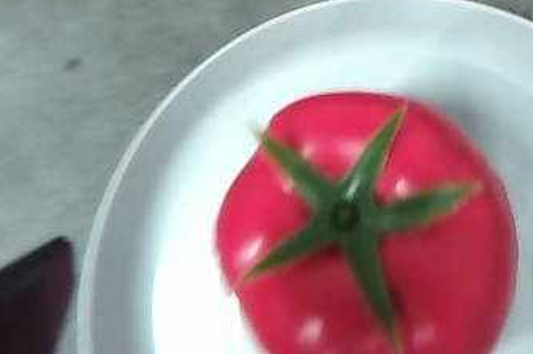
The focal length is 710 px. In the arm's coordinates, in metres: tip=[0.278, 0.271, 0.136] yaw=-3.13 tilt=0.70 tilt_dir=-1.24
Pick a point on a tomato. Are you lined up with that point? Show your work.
Tomato: pixel (366, 245)
Where the gripper would land if lowered straight down: (352, 267)
Error right in the image ≈ 0.003 m
Error up in the image ≈ 0.005 m
Image right, in the arm's axes = (cos(yaw), sin(yaw)) = (cos(-3.13), sin(-3.13)) = (-1.000, -0.012)
Image up, in the arm's axes = (-sin(yaw), cos(yaw)) = (0.012, -1.000)
Move = error right · image right + error up · image up = 0.003 · (-1.000, -0.012) + 0.005 · (0.012, -1.000) = (-0.003, -0.005) m
Target = tip + move = (0.278, 0.271) + (-0.003, -0.005) = (0.275, 0.266) m
Length of the move = √((-0.003)² + (-0.005)²) = 0.006 m
Lined up (within 0.02 m)? 0.006 < 0.02, so yes
